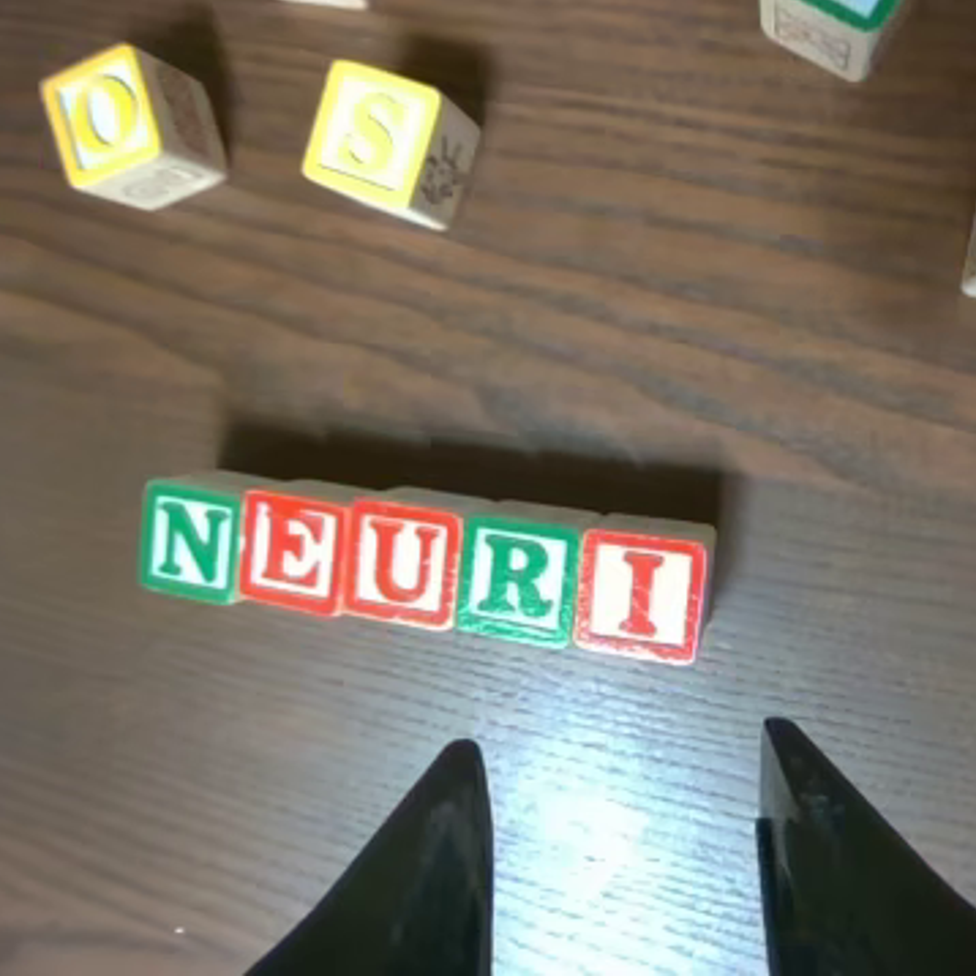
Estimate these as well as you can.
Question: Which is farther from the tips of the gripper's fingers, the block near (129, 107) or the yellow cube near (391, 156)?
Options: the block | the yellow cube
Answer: the block

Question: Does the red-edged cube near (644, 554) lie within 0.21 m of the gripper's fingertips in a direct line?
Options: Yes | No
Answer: Yes

